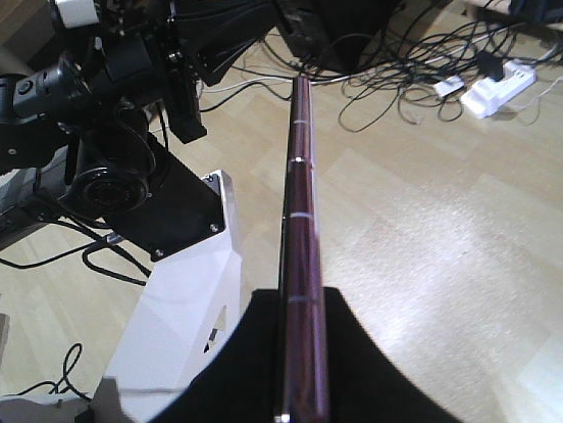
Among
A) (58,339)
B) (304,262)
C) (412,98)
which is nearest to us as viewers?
(304,262)

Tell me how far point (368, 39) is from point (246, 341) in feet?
5.746

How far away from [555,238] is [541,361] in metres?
0.284

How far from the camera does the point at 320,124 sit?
5.353ft

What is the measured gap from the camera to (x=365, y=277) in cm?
133.8

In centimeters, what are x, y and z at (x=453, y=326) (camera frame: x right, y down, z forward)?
(39.3, 26.2, 115.3)

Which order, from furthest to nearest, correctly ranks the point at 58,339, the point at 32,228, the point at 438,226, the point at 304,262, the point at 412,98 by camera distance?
the point at 58,339, the point at 412,98, the point at 438,226, the point at 32,228, the point at 304,262

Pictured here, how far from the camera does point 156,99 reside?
37.4 cm

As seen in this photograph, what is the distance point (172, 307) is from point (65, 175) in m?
0.197

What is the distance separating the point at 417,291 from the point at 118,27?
1.058 m

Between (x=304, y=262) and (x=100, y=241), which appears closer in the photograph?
(x=304, y=262)

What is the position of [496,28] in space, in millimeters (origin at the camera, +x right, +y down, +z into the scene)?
(647, -552, 1504)

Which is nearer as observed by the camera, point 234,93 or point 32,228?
point 32,228

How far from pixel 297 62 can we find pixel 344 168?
1.771 feet

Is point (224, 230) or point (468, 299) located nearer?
point (224, 230)

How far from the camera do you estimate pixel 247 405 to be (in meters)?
0.075

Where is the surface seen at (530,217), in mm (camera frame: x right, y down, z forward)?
(586, 13, 1179)

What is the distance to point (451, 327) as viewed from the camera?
1.154 m

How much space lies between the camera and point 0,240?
20.72 inches

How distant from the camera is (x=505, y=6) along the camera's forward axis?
4.582ft

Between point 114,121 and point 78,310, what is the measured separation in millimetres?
1562

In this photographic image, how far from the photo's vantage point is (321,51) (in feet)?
5.497

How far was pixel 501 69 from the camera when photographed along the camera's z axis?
1.411m
